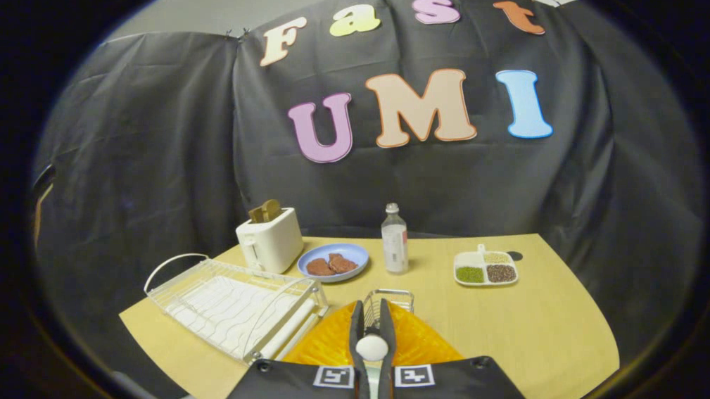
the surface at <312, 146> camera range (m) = 0.920
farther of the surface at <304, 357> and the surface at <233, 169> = surface at <233, 169>
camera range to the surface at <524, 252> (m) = 0.486
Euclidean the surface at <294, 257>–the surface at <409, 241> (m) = 0.364
